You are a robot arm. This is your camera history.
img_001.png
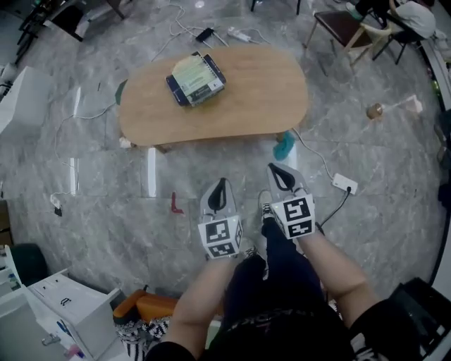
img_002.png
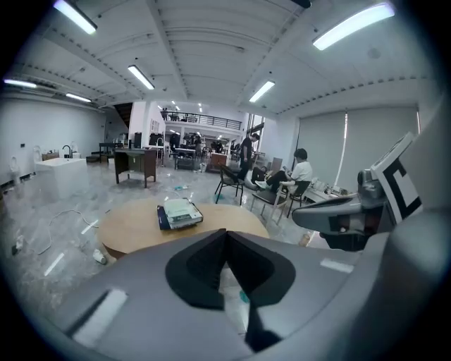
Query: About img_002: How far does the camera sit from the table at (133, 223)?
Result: Around 0.48 m.
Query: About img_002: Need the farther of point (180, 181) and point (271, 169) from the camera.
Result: Point (271, 169) is more distant.
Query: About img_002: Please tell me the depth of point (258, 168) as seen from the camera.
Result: That's 2.70 m.
